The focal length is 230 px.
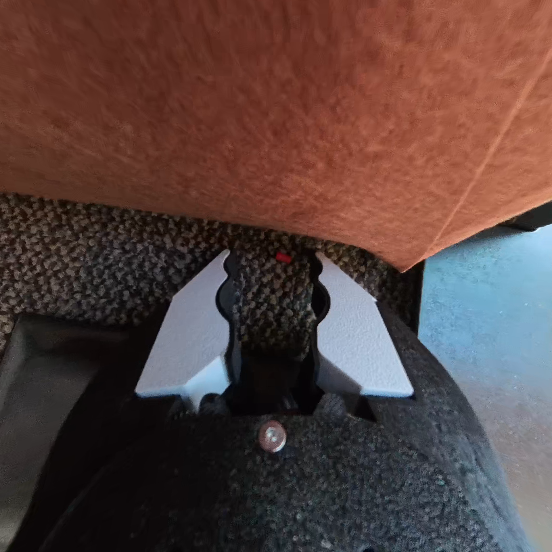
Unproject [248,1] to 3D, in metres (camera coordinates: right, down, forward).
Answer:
(-0.004, -0.040, 0.034)

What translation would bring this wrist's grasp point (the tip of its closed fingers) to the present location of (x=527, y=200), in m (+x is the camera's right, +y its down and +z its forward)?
(0.069, -0.005, -0.089)

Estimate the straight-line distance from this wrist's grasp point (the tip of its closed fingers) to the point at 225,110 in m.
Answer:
0.10

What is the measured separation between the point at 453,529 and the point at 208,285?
0.309ft

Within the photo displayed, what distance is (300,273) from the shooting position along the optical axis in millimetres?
150

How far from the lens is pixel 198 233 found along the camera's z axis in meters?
0.15

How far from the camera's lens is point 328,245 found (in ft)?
0.48

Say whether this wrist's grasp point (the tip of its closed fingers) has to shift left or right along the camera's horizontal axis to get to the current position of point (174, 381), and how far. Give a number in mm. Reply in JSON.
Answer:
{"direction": "left", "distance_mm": 27}

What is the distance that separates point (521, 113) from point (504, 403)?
135 mm

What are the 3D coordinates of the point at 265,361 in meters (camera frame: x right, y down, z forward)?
(-0.006, 0.050, 0.135)

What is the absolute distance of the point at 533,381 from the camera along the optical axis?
11.6 cm

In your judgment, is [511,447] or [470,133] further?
[511,447]

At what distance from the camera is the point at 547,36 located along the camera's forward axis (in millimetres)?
32

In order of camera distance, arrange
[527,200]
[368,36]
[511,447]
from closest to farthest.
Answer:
[368,36]
[527,200]
[511,447]

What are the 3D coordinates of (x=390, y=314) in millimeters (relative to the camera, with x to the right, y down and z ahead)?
(43, 14, 87)

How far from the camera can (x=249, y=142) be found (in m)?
0.06

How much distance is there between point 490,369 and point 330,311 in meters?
0.10

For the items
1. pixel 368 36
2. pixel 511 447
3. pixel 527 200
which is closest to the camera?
pixel 368 36

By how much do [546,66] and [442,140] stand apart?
0.02 metres

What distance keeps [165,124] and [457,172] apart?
0.247ft

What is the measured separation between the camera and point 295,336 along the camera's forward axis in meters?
0.14

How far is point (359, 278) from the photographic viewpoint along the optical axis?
0.474 ft

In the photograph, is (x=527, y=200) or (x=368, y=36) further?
(x=527, y=200)

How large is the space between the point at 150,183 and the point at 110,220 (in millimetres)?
85

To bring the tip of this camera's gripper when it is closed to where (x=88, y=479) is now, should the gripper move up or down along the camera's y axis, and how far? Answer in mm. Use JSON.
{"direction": "down", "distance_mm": 56}

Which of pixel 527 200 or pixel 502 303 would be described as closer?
pixel 527 200

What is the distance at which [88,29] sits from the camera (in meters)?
0.04
